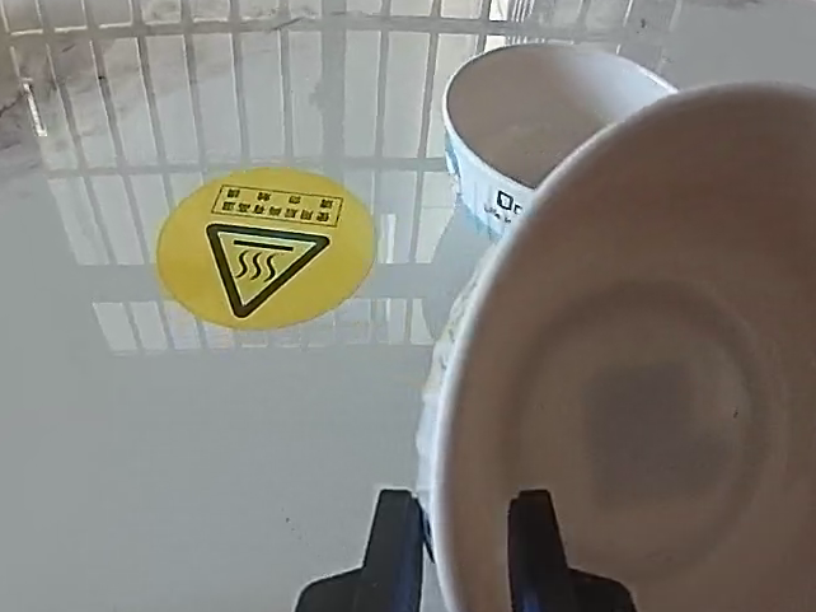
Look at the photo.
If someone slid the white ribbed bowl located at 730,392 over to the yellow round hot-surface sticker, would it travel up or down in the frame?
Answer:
up
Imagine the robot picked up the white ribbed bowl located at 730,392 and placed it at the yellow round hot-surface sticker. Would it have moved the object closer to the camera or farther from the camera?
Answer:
farther
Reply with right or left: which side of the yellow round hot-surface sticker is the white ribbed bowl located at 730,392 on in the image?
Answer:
right
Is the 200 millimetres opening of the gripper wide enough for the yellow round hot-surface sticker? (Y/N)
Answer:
Y
